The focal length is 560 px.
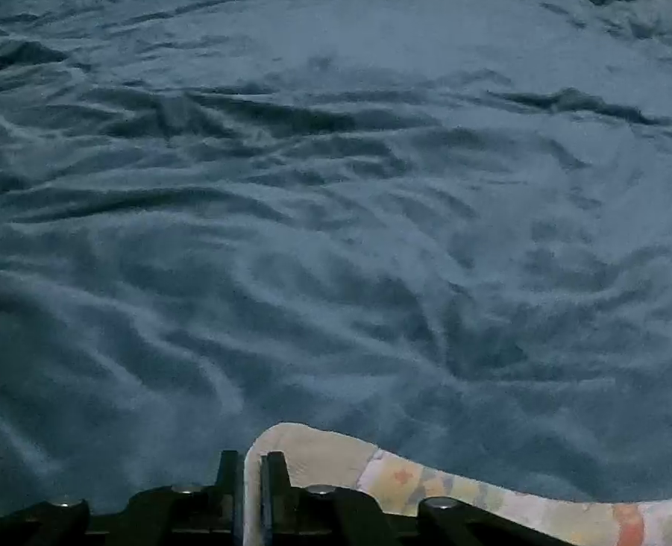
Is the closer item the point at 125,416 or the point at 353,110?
the point at 125,416

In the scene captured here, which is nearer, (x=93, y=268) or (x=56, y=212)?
(x=93, y=268)

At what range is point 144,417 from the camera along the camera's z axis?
0.747 ft

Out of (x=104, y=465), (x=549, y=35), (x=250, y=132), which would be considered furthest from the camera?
(x=549, y=35)

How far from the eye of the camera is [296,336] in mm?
280

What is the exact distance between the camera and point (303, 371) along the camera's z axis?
261 millimetres

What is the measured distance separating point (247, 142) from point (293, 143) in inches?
1.57

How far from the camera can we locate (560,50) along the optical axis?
72.4cm

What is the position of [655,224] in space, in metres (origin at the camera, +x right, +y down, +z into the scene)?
(0.253, -0.044, 0.385)

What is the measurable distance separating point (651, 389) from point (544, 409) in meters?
0.069

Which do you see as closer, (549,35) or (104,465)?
(104,465)

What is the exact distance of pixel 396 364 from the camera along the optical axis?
271 mm

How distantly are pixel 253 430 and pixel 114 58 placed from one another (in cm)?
62.6

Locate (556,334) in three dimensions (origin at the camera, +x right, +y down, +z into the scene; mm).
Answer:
(124, 31, 293)

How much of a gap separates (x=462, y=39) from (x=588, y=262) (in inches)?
19.10

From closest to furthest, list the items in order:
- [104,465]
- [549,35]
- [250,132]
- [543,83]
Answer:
1. [104,465]
2. [250,132]
3. [543,83]
4. [549,35]

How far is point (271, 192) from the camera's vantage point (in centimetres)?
40.3

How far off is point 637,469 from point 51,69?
2.480 ft

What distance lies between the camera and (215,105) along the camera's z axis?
1.655 feet

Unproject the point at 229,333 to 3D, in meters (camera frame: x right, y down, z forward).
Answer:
(-0.054, 0.031, 0.277)

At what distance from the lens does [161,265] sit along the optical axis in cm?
32.0

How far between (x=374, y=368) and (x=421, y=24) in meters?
0.656

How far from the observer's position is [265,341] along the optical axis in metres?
0.275
